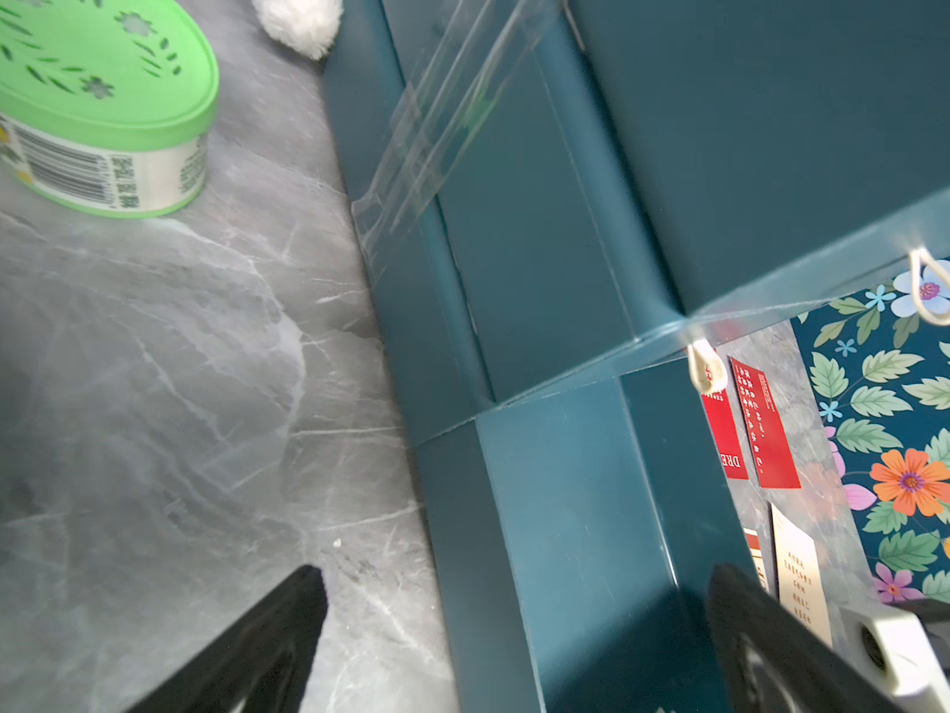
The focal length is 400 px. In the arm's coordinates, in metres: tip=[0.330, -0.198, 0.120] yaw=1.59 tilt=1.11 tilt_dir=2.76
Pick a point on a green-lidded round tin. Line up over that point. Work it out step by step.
Green-lidded round tin: at (94, 75)
Going straight down, the gripper lands at: (368, 587)
Error right in the image ≈ -0.131 m
Error up in the image ≈ 0.134 m
Image right, in the arm's axes = (cos(yaw), sin(yaw)) = (cos(1.59), sin(1.59)) = (-0.019, 1.000)
Image up, in the arm's axes = (-sin(yaw), cos(yaw)) = (-1.000, -0.019)
Move = error right × image right + error up × image up = -0.131 × (-0.019, 1.000) + 0.134 × (-1.000, -0.019) = (-0.132, -0.134) m
New position = tip + move = (0.330, -0.198) + (-0.132, -0.134) = (0.198, -0.332) m
Distance to move = √((-0.132)² + (-0.134)²) = 0.188 m
Lined up before the move (within 0.02 m)? 0.188 ≥ 0.02, so no
